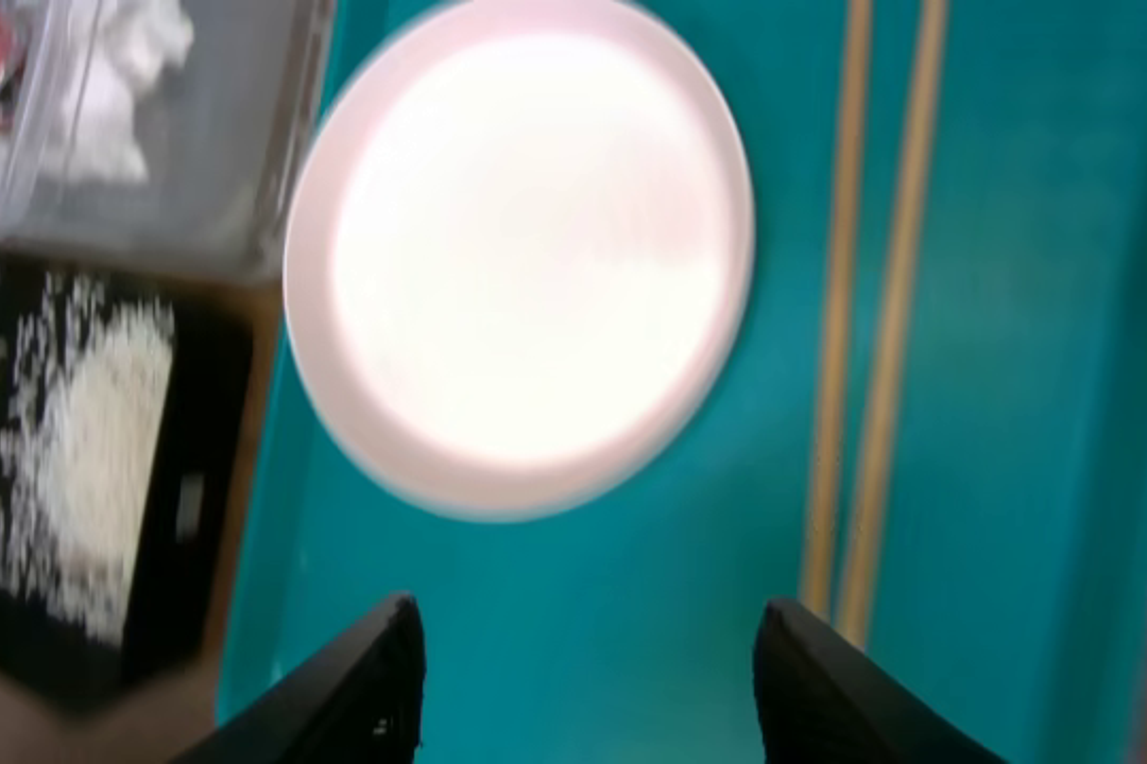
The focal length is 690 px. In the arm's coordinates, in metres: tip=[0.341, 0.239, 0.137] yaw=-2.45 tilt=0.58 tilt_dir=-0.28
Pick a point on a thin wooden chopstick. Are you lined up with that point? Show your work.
Thin wooden chopstick: at (901, 266)
Spot straight below the gripper: (735, 503)
Error right in the picture ≈ 0.051 m
Error up in the picture ≈ 0.074 m
Picture right, in the arm's axes = (cos(yaw), sin(yaw)) = (cos(-2.45), sin(-2.45)) = (-0.770, -0.638)
Picture up, in the arm's axes = (-sin(yaw), cos(yaw)) = (0.638, -0.770)
Move = error right × picture right + error up × picture up = 0.051 × (-0.770, -0.638) + 0.074 × (0.638, -0.770) = (0.008, -0.090) m
Goal = tip + move = (0.341, 0.239) + (0.008, -0.090) = (0.349, 0.149) m
Length of the move = √(0.008² + (-0.090)²) = 0.090 m
Lined up (within 0.02 m)? 0.090 ≥ 0.02, so no
